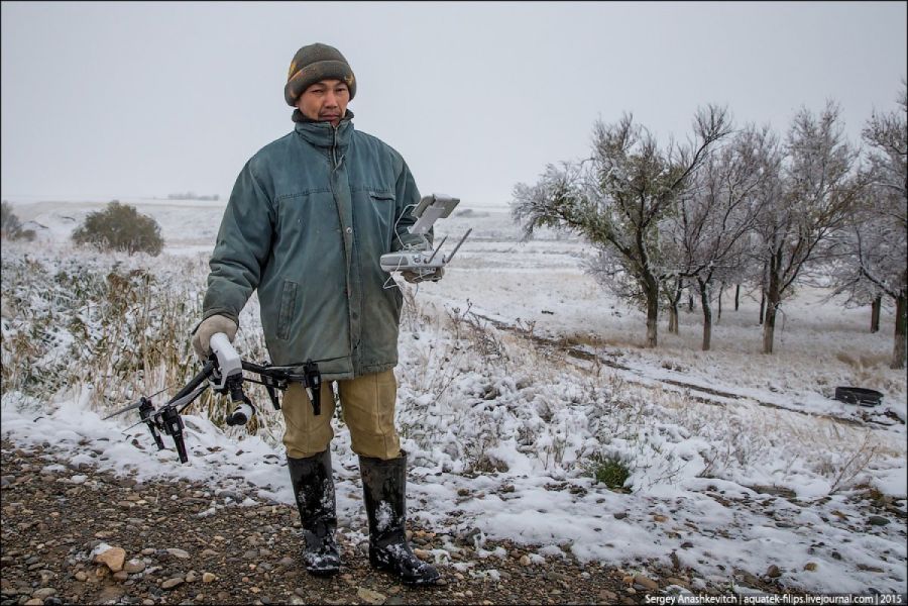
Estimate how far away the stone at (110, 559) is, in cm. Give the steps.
Endpoints: (93, 559), (125, 559)
True size ≈ 13.9 cm
Size in pixels = 125 - 93 = 32 px
Focal length ≈ 600 px
Distance = focal length · true size / size in pixels = 600 · 13.9 / 32 = 260.6 cm
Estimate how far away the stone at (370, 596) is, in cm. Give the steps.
Endpoints: (356, 592), (384, 601)
True size ≈ 12.1 cm
Size in pixels = √((384 - 356)² + (601 - 592)²) = 29 px
Distance = focal length · true size / size in pixels = 600 · 12.1 / 29 = 250.3 cm
